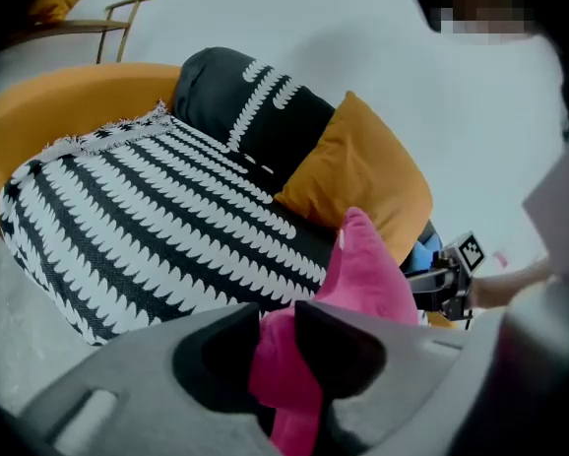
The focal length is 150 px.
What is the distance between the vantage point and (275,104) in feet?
1.271

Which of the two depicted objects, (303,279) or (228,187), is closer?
(303,279)

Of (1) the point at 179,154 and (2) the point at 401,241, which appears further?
(2) the point at 401,241

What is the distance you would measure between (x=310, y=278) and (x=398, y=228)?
0.355 meters

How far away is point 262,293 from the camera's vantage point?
8.22 inches

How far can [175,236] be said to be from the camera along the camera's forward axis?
7.18 inches

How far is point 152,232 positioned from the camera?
0.165m

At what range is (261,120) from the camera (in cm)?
41.1

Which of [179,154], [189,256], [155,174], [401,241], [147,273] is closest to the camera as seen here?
[147,273]

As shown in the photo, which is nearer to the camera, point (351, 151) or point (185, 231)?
point (185, 231)

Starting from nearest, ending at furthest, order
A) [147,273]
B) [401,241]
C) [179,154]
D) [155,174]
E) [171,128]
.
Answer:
1. [147,273]
2. [155,174]
3. [179,154]
4. [171,128]
5. [401,241]

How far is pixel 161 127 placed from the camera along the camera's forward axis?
0.974ft

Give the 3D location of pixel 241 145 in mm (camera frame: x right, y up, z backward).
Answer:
(-140, 277, -450)

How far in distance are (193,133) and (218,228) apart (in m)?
0.376

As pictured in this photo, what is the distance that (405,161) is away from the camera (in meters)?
0.347

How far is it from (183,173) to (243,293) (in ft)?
0.850

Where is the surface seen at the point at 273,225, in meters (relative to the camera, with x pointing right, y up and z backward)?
(-0.024, 0.006, -0.309)

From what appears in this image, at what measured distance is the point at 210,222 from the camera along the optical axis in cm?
22.9

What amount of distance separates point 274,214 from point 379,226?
1.017ft

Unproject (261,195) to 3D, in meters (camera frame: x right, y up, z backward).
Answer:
(-0.056, 0.079, -0.354)

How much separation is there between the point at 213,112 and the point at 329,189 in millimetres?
443

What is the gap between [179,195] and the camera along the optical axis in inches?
8.79

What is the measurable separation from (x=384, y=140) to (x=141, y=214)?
54.5 cm
